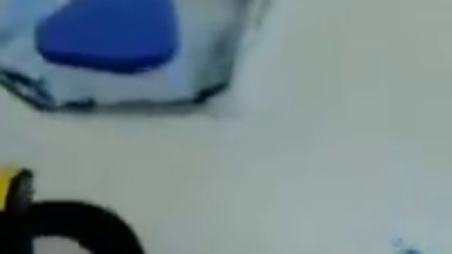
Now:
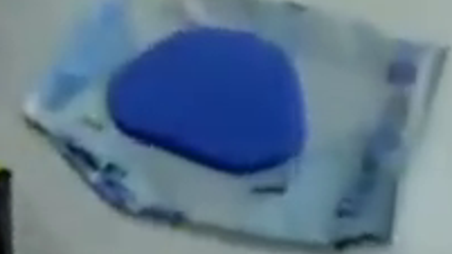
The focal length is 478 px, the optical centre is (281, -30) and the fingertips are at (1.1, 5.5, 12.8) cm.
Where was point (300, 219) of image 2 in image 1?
[171, 89]
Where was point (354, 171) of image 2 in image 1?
[209, 55]
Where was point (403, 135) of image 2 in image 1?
[243, 29]
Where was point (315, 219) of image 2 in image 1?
[182, 87]
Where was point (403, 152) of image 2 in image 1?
[241, 34]
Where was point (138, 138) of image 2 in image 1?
[58, 61]
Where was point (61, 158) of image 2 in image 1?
[1, 84]
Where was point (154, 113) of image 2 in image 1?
[70, 43]
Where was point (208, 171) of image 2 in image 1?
[109, 74]
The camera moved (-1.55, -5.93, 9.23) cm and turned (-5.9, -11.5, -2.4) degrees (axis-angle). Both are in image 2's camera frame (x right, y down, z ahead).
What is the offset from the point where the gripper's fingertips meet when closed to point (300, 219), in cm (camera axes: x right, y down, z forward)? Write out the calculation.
In image 1: (171, 89)
Lens distortion: too large to triangulate
Depth by eye ~ 16.3 cm
Right of the camera ~ 0.7 cm
Down from the camera ~ 9.4 cm
Offset = (right, down, depth) - fingertips = (0.7, 9.4, 16.3) - (1.1, 5.5, 12.8) = (-0.4, 3.9, 3.5) cm
Between the fingers? no
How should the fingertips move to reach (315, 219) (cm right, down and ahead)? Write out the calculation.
In image 1: (182, 87)
Lens distortion: too large to triangulate
Depth by eye ~ 16.1 cm
Right of the camera ~ 1.3 cm
Down from the camera ~ 9.3 cm
Offset = (right, down, depth) - fingertips = (1.3, 9.3, 16.1) - (1.1, 5.5, 12.8) = (0.2, 3.8, 3.3) cm
Between the fingers? no
